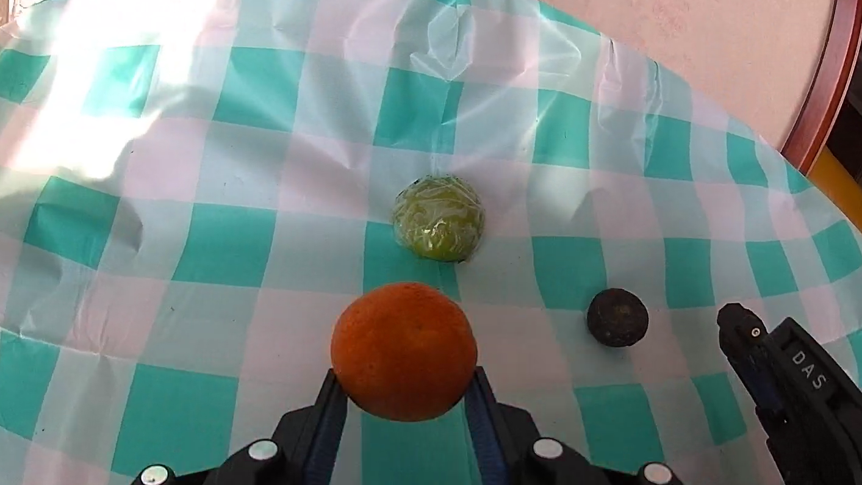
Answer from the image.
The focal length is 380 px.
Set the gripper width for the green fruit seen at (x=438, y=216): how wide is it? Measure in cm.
5.6 cm
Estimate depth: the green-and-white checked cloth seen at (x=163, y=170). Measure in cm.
19.8 cm
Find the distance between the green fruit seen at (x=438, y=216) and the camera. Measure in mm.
214 mm
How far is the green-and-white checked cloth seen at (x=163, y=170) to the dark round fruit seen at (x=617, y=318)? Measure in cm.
30.1 cm
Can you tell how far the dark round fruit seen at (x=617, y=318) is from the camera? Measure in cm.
20.3 cm
